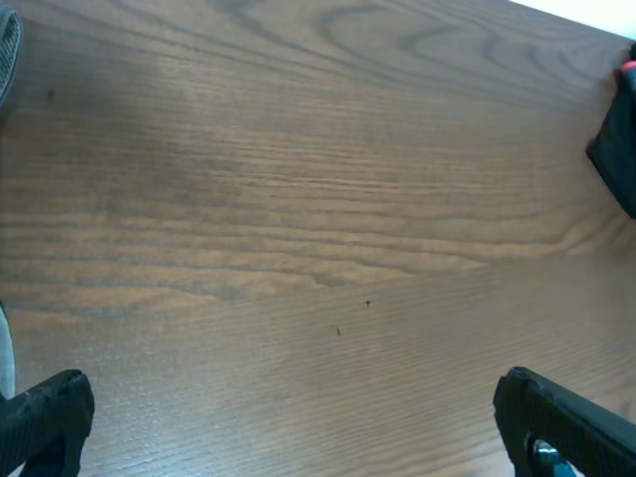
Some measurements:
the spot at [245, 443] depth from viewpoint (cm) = 29.2
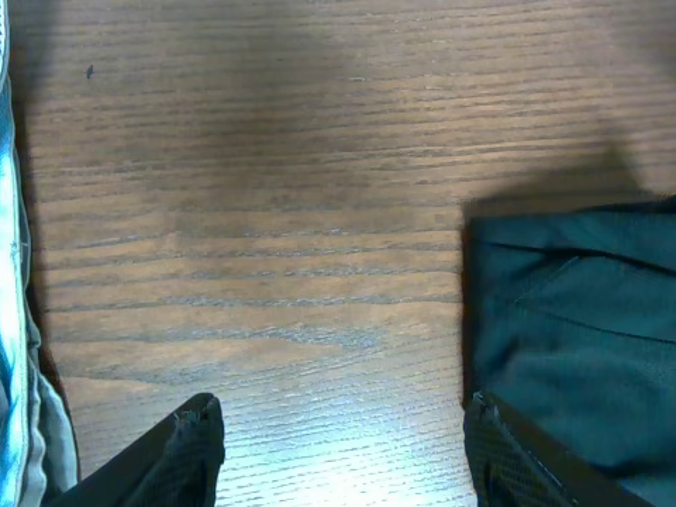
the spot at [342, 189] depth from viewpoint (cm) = 23.1
